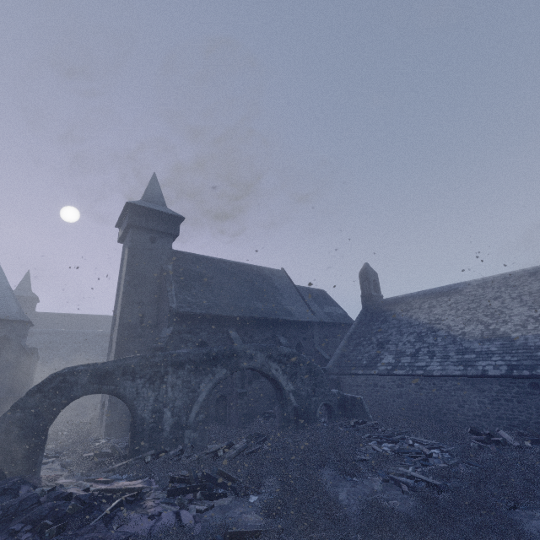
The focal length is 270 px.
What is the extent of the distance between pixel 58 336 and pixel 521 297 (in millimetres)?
47761

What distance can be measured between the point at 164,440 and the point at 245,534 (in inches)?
286

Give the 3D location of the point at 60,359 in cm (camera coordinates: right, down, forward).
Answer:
(-2514, 1077, 3238)

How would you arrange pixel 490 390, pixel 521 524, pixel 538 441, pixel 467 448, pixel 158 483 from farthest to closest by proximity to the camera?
pixel 490 390 > pixel 538 441 > pixel 467 448 > pixel 158 483 > pixel 521 524

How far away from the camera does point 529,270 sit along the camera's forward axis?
17.8m

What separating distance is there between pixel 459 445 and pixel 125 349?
716 inches

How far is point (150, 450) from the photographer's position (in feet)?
37.2

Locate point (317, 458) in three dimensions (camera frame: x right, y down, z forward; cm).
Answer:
(185, 732, 1048)

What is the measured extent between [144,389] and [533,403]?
1754 cm

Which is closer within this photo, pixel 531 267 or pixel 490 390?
pixel 490 390

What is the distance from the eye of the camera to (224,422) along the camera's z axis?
17359 mm

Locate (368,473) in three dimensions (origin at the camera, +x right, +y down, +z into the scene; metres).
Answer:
(3.42, 7.09, 9.39)

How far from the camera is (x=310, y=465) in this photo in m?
9.74

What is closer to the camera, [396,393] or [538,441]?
[538,441]

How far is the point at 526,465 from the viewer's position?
8.73 metres

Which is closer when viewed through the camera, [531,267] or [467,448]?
[467,448]

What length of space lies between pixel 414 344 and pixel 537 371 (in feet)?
21.5

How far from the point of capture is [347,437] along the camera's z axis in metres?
13.5

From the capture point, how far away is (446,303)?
2000cm

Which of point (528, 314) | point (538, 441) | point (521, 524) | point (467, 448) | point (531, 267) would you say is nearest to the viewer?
point (521, 524)

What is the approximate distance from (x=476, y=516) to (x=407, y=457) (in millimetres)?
4437

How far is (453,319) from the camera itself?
1817 centimetres

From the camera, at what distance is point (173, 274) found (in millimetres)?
20312
